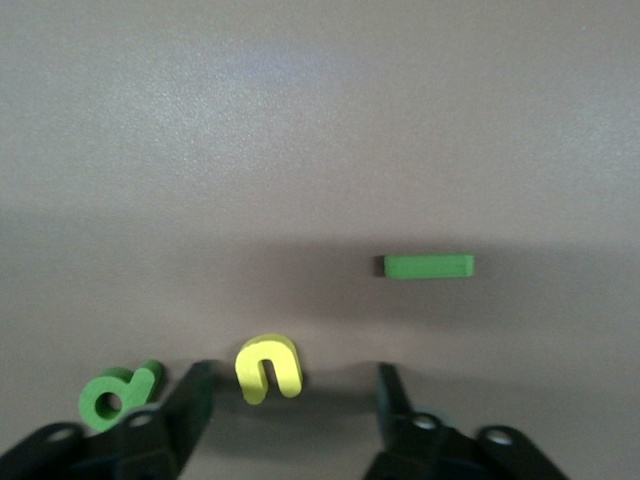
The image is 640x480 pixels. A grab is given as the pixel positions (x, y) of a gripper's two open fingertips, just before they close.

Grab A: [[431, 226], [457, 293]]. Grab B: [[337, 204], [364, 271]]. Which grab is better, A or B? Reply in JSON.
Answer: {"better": "A", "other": "misses"}

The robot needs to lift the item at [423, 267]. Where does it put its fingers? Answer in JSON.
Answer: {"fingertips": [[424, 223], [424, 305]]}

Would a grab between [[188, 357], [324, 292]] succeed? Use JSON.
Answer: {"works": false, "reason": "slips"}

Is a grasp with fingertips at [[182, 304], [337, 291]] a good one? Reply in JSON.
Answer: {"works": false, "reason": "misses"}

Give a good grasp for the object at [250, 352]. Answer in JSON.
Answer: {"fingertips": [[215, 374], [327, 353]]}

